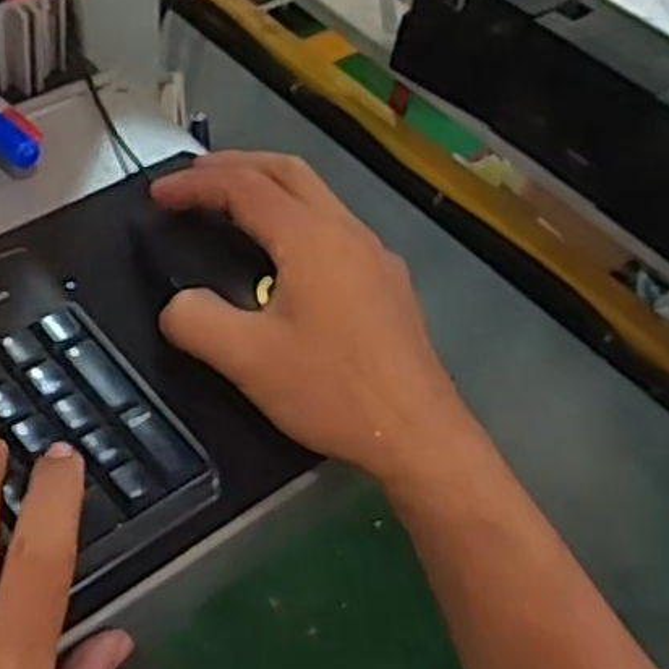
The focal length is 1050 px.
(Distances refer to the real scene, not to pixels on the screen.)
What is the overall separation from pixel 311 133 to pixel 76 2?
0.944 meters

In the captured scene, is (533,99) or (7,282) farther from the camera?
(533,99)

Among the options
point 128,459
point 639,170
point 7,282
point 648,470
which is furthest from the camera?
point 648,470

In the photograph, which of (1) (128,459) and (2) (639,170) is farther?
(2) (639,170)

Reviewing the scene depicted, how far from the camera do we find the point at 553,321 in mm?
1242

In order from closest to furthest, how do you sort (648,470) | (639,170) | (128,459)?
(128,459)
(639,170)
(648,470)

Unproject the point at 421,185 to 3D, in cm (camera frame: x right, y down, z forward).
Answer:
(10.4, -18.1, 132.9)

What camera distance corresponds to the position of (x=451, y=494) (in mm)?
393

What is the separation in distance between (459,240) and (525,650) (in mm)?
947

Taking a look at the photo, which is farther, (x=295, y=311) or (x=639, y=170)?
(x=639, y=170)

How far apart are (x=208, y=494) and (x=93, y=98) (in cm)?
25.0

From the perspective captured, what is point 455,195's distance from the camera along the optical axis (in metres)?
1.283

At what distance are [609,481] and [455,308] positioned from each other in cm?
29.3

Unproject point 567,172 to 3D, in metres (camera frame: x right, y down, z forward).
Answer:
(0.228, -0.160, 1.101)

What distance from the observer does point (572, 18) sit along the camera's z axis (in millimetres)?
1098

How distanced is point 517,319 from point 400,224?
20.5 cm

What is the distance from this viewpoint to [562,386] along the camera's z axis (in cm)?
132.4

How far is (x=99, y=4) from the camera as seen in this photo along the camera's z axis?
595 millimetres

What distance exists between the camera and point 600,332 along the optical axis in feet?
3.862

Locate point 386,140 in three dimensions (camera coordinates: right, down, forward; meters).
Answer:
(0.061, -0.241, 1.345)

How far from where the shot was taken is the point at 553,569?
1.327 ft

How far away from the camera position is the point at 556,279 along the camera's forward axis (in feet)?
3.954

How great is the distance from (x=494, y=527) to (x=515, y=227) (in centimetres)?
87.5
